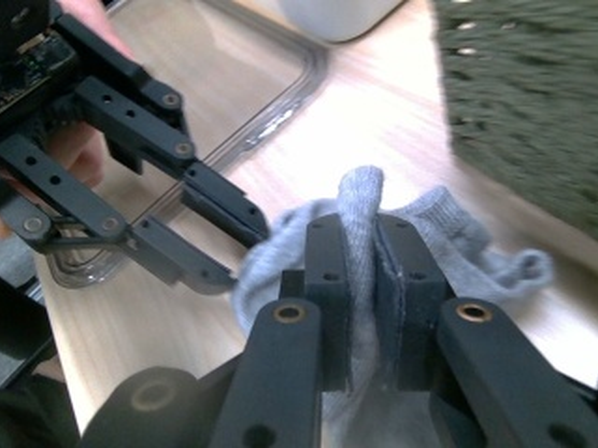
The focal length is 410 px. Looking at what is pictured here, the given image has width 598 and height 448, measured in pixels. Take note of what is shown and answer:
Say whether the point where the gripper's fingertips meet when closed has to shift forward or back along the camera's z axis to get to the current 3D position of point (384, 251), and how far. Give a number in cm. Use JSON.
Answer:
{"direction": "back", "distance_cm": 2.1}

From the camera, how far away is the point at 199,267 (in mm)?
144

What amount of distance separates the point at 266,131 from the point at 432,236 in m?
0.13

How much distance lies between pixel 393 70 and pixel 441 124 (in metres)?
0.05

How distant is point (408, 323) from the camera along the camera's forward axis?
0.08 metres

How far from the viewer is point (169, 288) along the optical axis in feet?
0.66

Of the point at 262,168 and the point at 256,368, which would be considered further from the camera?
the point at 262,168

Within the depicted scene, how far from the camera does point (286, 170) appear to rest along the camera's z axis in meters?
0.21

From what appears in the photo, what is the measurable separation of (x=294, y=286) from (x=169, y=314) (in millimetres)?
128

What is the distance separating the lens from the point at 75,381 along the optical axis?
0.20 meters

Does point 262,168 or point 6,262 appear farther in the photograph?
point 6,262

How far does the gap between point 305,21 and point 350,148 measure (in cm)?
9.7

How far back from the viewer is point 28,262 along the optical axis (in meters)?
1.32

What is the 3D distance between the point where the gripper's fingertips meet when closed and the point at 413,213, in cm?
2.7

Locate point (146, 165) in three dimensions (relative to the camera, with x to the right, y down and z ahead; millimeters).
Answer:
(-94, -37, 257)

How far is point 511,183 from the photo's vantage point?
15.0 centimetres

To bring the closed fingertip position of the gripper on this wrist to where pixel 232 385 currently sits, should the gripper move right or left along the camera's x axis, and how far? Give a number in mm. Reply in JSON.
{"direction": "left", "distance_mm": 24}

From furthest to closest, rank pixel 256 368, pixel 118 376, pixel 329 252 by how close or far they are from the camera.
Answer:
pixel 118 376 → pixel 329 252 → pixel 256 368

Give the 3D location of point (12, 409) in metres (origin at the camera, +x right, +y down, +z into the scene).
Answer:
(-0.195, 0.127, 0.284)

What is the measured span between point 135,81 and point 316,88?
0.10 metres

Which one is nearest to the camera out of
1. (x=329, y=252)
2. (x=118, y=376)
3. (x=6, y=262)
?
(x=329, y=252)

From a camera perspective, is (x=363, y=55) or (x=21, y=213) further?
(x=363, y=55)

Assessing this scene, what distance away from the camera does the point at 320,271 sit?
3.14 inches

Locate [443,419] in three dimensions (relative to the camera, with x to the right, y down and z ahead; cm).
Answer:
(2.4, 3.3, 6.6)

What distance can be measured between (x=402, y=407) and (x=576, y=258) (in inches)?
3.34

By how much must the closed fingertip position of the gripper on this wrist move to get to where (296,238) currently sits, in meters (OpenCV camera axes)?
(-0.016, -0.004, 0.019)

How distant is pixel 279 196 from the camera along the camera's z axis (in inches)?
7.95
